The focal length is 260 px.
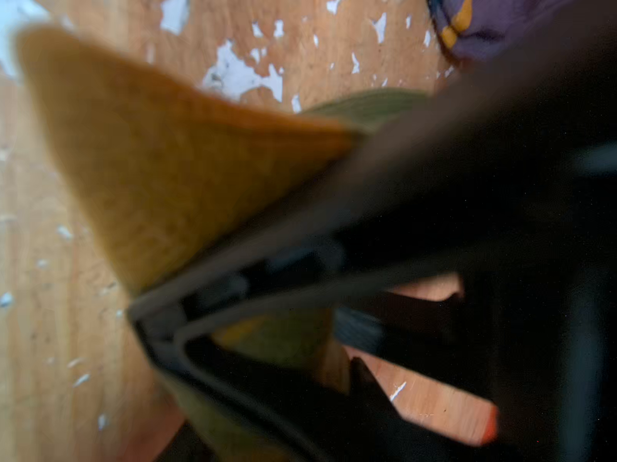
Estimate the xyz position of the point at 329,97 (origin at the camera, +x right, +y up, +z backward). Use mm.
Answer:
(7, 46, -94)

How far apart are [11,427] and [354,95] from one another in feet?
0.440

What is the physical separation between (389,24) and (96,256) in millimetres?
127

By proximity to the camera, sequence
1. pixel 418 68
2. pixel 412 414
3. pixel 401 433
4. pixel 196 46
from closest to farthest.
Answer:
pixel 401 433 → pixel 196 46 → pixel 418 68 → pixel 412 414

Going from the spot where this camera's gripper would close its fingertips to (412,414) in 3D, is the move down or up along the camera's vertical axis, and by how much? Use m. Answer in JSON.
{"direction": "down", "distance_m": 0.104}

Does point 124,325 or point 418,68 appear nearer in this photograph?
point 124,325

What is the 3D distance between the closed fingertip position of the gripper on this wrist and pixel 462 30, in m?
0.159

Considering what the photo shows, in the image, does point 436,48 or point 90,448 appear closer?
point 90,448

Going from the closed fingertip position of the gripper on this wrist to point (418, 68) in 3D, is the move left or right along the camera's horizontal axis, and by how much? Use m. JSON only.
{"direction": "right", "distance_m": 0.059}

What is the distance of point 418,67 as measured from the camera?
0.403 feet

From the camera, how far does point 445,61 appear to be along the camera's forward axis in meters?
0.136

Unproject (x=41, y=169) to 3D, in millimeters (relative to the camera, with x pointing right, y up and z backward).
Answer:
(-56, 12, -50)

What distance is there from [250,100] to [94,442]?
103 millimetres

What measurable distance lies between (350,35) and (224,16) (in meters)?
0.048

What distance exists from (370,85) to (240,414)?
0.111 meters

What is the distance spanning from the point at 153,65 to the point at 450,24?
13.0 centimetres

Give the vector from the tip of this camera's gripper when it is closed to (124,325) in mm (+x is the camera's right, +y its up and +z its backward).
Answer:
(-43, 23, 27)

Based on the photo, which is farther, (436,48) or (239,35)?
(436,48)

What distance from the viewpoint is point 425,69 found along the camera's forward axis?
0.126 metres

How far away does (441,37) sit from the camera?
125 mm

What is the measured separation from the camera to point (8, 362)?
55 mm

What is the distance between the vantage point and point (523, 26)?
124 mm

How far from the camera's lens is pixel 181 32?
0.060 metres

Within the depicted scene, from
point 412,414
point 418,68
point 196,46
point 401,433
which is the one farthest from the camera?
point 412,414

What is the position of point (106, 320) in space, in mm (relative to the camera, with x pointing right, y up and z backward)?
(-53, -22, -65)

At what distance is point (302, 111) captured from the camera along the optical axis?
0.287 ft

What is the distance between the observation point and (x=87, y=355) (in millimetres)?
64
